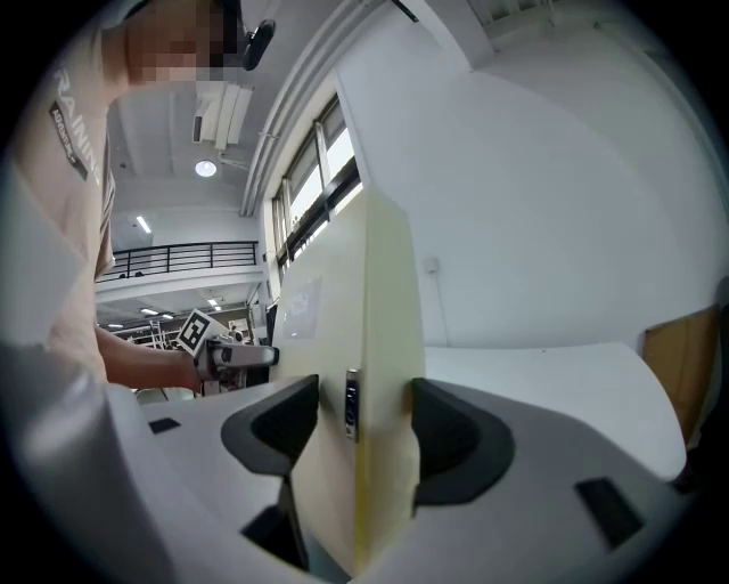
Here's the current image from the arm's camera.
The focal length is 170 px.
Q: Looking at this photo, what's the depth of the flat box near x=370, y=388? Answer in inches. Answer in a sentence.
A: From the lens, the flat box near x=370, y=388 is about 3.8 inches away.
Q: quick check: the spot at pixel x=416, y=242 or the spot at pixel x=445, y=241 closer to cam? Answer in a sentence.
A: From the camera's viewpoint, the closer of the spot at pixel x=416, y=242 and the spot at pixel x=445, y=241 is the spot at pixel x=445, y=241.
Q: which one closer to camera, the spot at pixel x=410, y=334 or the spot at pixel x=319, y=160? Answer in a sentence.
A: Measured from the camera, the closer of the spot at pixel x=410, y=334 and the spot at pixel x=319, y=160 is the spot at pixel x=410, y=334.
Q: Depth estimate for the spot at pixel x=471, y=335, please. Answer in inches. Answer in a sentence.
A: The z-distance from the camera to the spot at pixel x=471, y=335 is 33.8 inches.
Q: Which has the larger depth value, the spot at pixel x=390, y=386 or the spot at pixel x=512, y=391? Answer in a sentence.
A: Between the spot at pixel x=512, y=391 and the spot at pixel x=390, y=386, the one that lies farther from the camera is the spot at pixel x=512, y=391.
